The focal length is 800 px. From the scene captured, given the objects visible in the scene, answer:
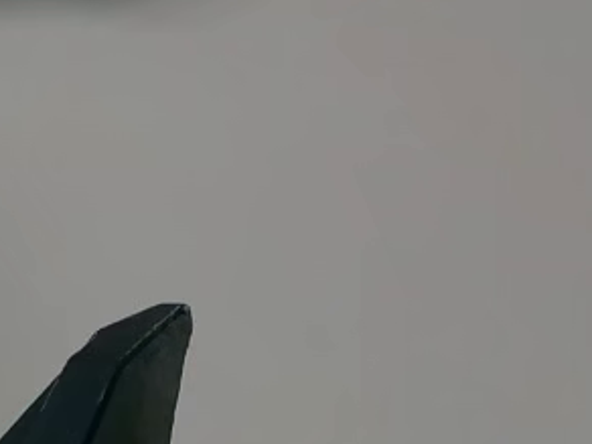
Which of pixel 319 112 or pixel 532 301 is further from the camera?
pixel 319 112

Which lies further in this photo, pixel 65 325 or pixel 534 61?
pixel 534 61

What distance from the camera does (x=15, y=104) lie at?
11.55 inches

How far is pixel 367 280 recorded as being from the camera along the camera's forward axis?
22.8cm

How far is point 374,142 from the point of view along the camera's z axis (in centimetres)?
28.3

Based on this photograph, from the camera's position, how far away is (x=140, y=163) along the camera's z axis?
0.880 ft

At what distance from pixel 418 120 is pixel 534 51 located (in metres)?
0.089

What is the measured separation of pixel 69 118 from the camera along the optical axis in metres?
0.287

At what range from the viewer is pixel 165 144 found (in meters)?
0.277

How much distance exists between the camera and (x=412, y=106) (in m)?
0.304

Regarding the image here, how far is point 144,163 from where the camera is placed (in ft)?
0.881

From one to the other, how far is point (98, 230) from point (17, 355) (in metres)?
0.052

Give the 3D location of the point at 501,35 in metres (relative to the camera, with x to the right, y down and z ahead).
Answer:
(0.093, -0.084, 0.362)

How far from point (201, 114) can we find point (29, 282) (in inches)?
3.91

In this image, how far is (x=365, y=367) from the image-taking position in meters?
0.204

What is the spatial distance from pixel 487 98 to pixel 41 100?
0.170 m

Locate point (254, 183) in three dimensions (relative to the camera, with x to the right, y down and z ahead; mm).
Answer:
(-13, -12, 262)

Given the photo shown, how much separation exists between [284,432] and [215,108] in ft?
0.477

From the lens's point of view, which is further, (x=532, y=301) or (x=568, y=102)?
(x=568, y=102)

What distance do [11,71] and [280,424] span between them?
19.3cm

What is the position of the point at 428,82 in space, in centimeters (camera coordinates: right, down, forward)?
(5.4, -5.6, 32.1)
